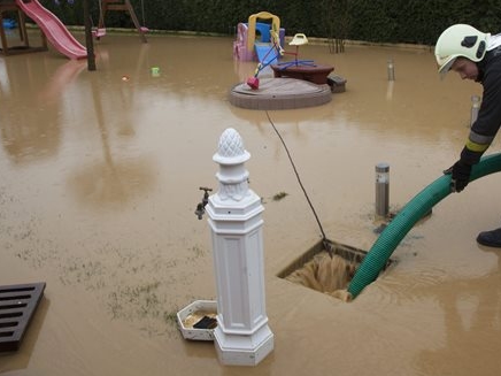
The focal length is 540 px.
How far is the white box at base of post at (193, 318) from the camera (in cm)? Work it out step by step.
Opposite edges: (197, 300), (197, 341)
True size: about 23.5 cm
Apparent size = 341 - 300 = 41 px
Distance = focal length * true size / apparent size = 540 * 23.5 / 41 = 309.5 cm
